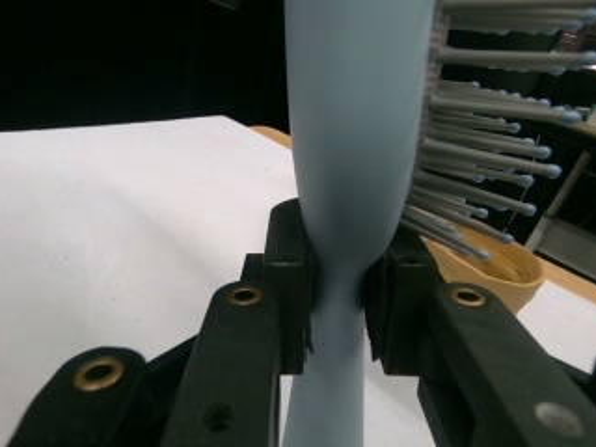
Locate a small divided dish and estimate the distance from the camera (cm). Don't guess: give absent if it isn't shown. absent
What's the camera depth reading for the bristles seen at column 485, row 121, in cm? No need to be exact. Don't guess: give absent if it isn't shown. Close to 9 centimeters.
